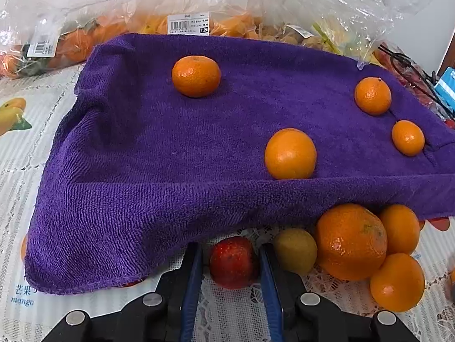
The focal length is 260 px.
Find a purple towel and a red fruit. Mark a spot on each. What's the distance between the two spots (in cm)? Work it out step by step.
Purple towel: pixel (149, 169), depth ~ 14.8 cm
Red fruit: pixel (233, 264), depth ~ 10.7 cm
Gap across the image ~ 6.5 cm
Depth gap = 14.8 - 10.7 = 4.1 cm
Straight-line distance = sqrt(gap across the image**2 + depth gap**2) = sqrt(6.5**2 + 4.1**2) = 7.7 cm
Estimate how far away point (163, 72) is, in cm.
22.9
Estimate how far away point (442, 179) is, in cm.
14.3
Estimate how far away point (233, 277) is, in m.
0.109
